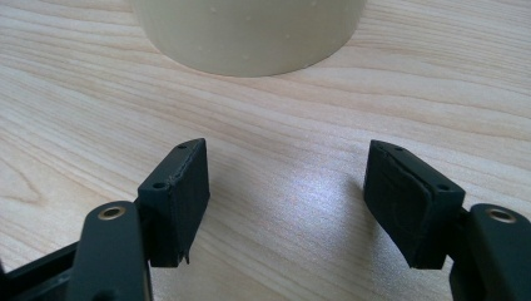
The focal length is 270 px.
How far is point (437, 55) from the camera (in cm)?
14.4
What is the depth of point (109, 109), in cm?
12.5
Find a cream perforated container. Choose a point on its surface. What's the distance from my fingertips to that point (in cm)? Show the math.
Where the fingertips would meet: at (286, 166), depth ≈ 11.2 cm
Cream perforated container: at (237, 38), depth ≈ 11.6 cm
Forward = object depth - fingertip depth = 11.6 - 11.2 = 0.4 cm
Right of the fingertips ≈ -2.1 cm
Down from the fingertips ≈ -5.4 cm
Distance = √(forward² + right² + down²) = √(0.4² + (-2.1)² + (-5.4)²) = 5.8 cm
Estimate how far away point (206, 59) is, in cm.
12.9
